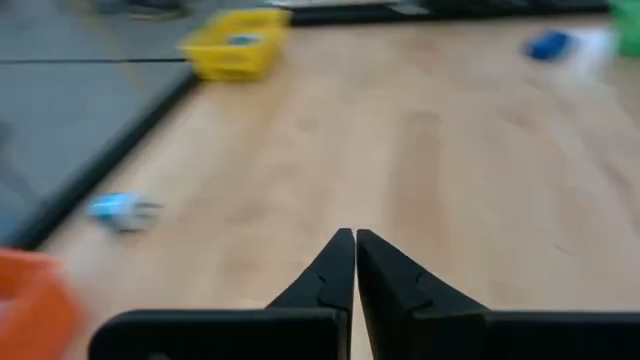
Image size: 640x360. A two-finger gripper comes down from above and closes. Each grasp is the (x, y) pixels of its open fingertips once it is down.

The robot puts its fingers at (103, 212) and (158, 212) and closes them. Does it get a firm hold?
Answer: Yes

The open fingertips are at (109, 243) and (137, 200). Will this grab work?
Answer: Yes

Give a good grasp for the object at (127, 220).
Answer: [[93, 239], [157, 196]]

